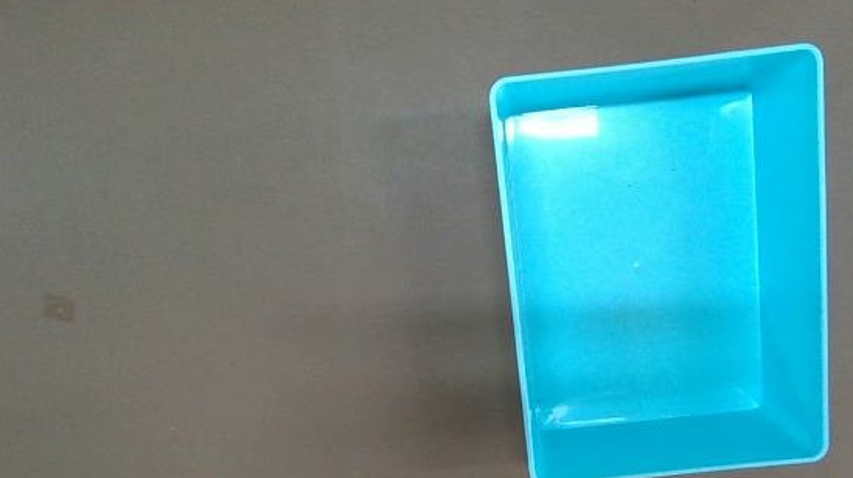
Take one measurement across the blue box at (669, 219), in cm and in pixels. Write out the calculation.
Real span ≈ 32.1 cm
Edges: (654, 62), (695, 471)
Apparent span = sqrt((695 - 654)^2 + (471 - 62)^2) = 411 px
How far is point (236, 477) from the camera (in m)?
0.589
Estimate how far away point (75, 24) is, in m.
0.521
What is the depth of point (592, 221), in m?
0.546
